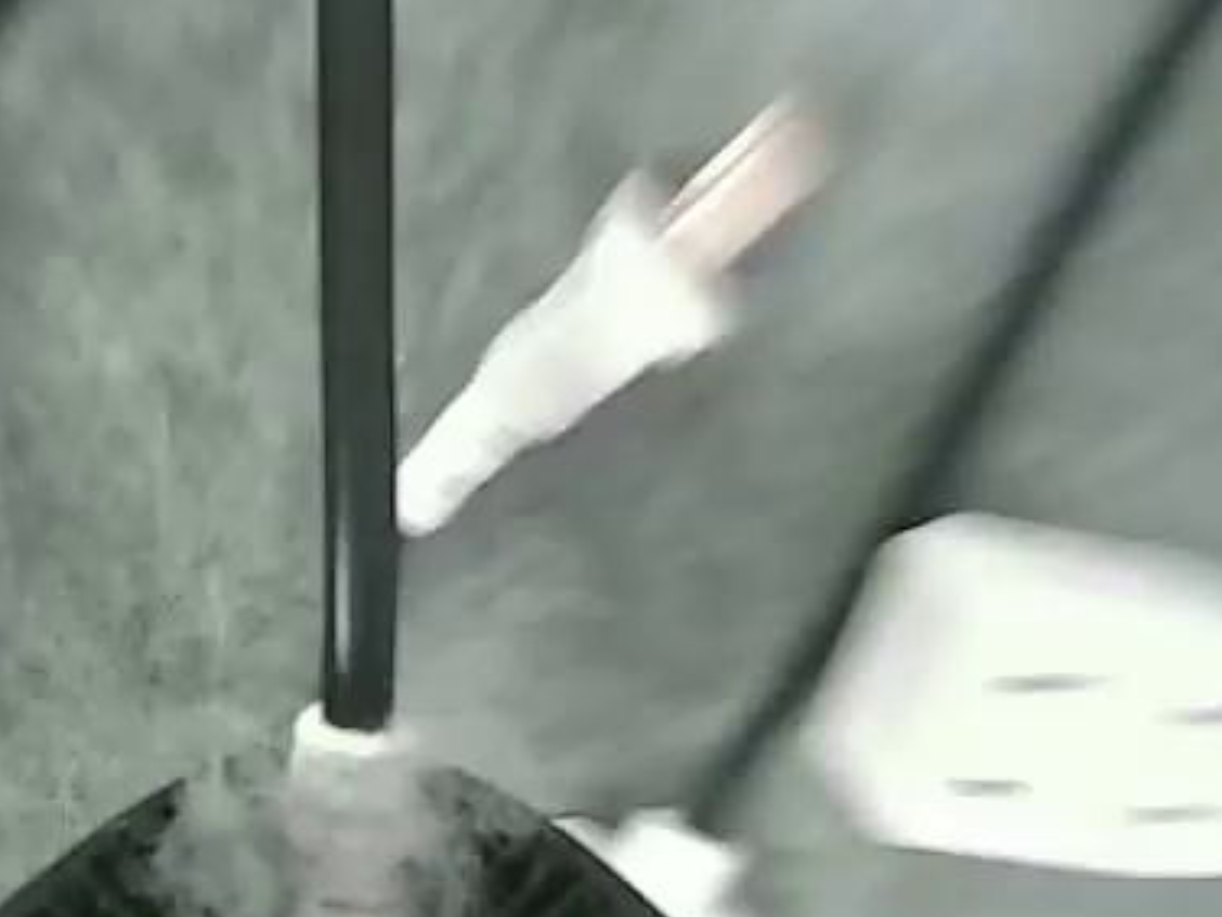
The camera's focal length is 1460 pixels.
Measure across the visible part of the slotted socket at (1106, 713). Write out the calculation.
Real size ≈ 3.5 cm
Edge pixels: (1077, 869), (1138, 543)
Size in pixels = √((1138 − 1077)² + (869 − 543)²) = 332 px
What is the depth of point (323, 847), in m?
0.116
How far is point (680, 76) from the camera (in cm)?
13.7
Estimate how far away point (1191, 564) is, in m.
0.156
